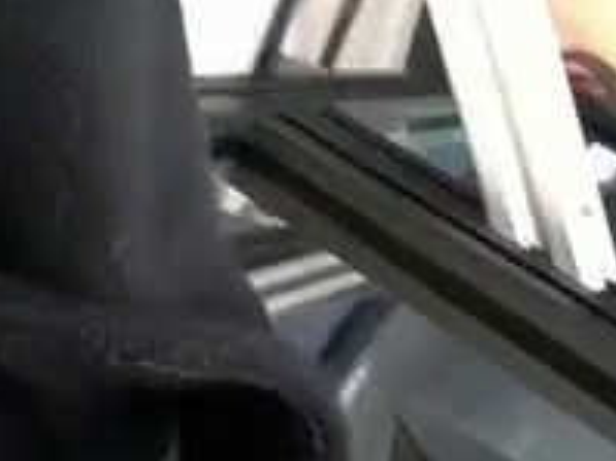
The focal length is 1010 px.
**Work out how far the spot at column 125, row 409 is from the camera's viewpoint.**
Roughly 0.098 m

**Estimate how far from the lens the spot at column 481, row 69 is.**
Roughly 0.234 m

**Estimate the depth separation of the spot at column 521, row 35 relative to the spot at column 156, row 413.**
Roughly 0.134 m

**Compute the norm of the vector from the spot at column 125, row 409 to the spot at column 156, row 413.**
Roughly 0.003 m

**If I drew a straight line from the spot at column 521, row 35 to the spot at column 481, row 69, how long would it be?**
Roughly 0.011 m

